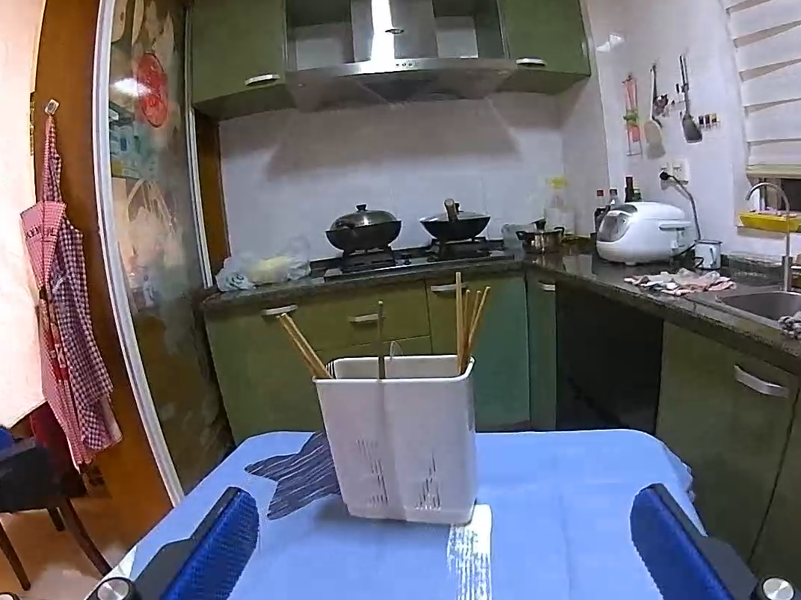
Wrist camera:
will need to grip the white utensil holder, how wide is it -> 13.9 centimetres
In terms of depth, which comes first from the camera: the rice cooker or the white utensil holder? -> The white utensil holder
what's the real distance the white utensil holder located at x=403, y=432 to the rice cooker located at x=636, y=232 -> 127.5 centimetres
